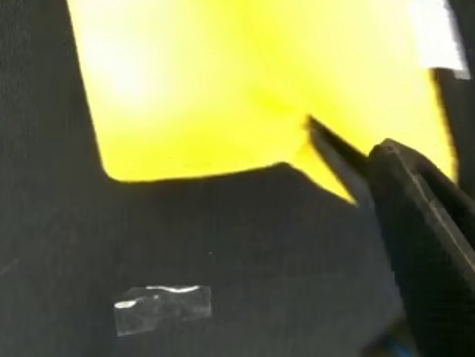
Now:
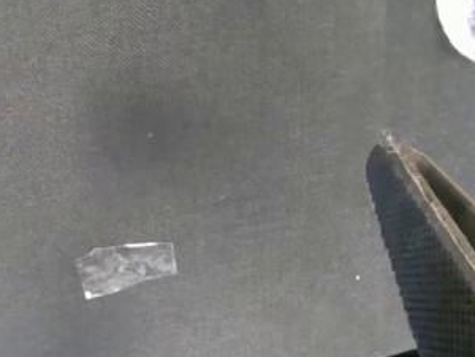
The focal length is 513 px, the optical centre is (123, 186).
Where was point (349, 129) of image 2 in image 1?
hidden
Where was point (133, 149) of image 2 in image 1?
[182, 195]
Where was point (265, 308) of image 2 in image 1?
out of view
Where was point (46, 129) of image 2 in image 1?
[98, 170]
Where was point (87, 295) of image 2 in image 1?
[120, 333]
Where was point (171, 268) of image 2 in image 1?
[206, 311]
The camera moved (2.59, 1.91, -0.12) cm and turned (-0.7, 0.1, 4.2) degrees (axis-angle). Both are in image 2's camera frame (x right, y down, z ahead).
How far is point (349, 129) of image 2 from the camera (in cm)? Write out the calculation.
Same point in image 1: hidden, so can't triangulate
Estimated depth: about 28.9 cm
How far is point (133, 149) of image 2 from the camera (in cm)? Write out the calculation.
Same point in image 1: (182, 195)
Lens distortion: small
Without the rotation = (182, 195) rotated by (0.7, -0.1, -4.2) degrees = (181, 184)
Shift in x = 181 - 133 = 48 px
Pixels from centre = 181 - 123 = 58 px
Depth = (focal length * move right - pixels from centre * move ahead) / shift = (513 * 2.59 - 58 * (-0.12)) / 48 = (1328.67 - (-6.96)) / 48 = 1335.63 / 48 = 27.8 cm
